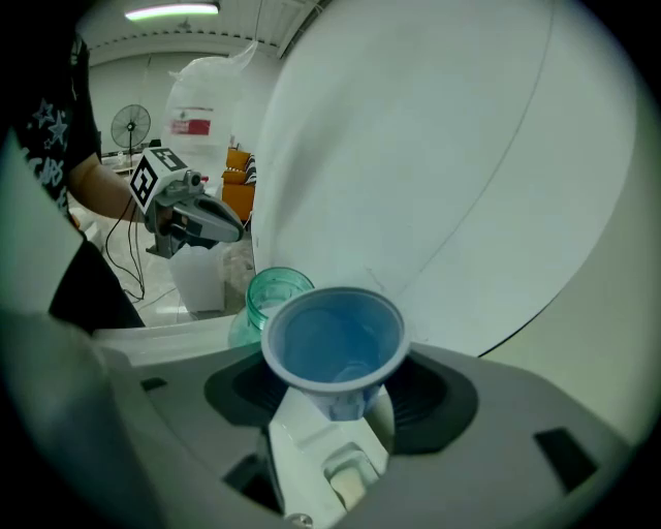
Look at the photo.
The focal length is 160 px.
The cup at (334, 336) has a depth from the camera of 4.0 inches.
Along the camera's viewing axis, the spot at (366, 232) is 8.1 inches out.
The scene depth at the spot at (414, 309) is 5.9 inches.
